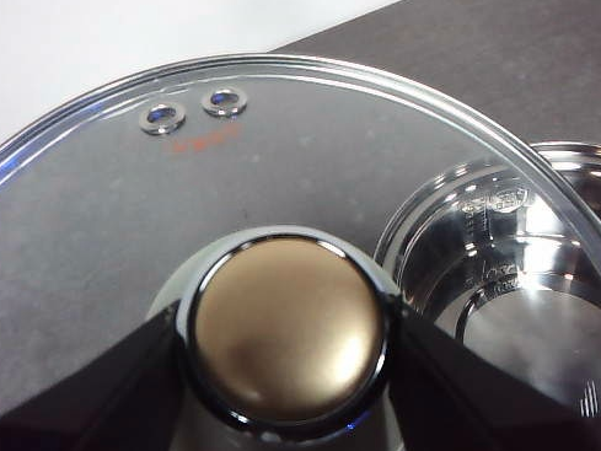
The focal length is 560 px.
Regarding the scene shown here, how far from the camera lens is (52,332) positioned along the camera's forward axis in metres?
0.489

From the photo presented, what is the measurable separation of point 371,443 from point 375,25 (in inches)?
30.47

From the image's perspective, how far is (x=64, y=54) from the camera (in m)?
0.730

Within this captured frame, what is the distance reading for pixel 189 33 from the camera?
76.1 cm

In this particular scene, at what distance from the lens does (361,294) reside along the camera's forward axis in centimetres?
11.1

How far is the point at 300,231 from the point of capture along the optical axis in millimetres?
118

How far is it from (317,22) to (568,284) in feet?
1.779

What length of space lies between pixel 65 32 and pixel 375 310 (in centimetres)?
72.7

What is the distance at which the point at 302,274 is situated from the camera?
11.2 centimetres

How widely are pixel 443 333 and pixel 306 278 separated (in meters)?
0.029

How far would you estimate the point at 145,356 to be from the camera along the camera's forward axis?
10.0cm

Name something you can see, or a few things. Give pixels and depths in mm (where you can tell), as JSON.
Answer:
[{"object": "steamer", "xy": [547, 275], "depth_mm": 420}, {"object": "glass lid", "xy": [129, 189]}]

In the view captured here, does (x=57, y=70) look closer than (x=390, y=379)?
No

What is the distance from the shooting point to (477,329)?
0.420 meters

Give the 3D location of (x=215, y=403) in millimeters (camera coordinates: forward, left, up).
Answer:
(101, 15, -32)

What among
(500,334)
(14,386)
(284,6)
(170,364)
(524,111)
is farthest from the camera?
(284,6)

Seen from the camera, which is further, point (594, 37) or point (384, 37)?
point (384, 37)

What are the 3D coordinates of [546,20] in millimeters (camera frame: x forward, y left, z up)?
(716, -314, 263)
